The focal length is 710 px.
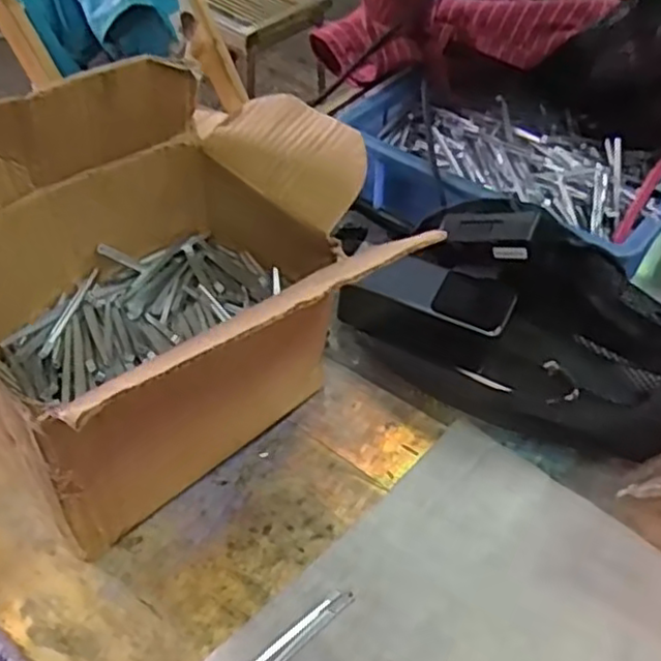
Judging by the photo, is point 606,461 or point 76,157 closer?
point 76,157

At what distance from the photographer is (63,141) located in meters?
0.429

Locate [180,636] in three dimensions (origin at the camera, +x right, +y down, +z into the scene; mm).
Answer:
(-89, 182, 405)

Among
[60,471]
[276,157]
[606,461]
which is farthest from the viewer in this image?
[606,461]

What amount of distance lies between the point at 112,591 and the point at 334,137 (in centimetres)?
31.2

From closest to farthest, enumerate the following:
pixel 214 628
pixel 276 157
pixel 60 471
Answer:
pixel 60 471, pixel 214 628, pixel 276 157

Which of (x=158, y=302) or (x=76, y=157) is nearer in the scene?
(x=76, y=157)

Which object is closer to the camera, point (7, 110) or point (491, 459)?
point (7, 110)

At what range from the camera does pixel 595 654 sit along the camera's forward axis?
1.361 ft

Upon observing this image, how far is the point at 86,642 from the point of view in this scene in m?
0.398

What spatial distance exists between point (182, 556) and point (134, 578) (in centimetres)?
3.3

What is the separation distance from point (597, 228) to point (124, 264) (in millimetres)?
378

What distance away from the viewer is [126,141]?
46.5 centimetres

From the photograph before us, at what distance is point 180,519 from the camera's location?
463 mm

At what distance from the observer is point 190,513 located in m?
0.468

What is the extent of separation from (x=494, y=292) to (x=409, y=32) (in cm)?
26.1

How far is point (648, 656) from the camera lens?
0.413 m

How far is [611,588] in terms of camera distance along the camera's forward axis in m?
0.442

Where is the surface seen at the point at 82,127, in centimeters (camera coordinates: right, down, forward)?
(-14.7, -11.9, 43.2)

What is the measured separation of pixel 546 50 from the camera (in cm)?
63.1

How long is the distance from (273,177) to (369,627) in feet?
0.934

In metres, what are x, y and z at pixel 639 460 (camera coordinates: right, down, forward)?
(0.219, 0.094, 0.512)

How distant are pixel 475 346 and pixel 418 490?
0.138m
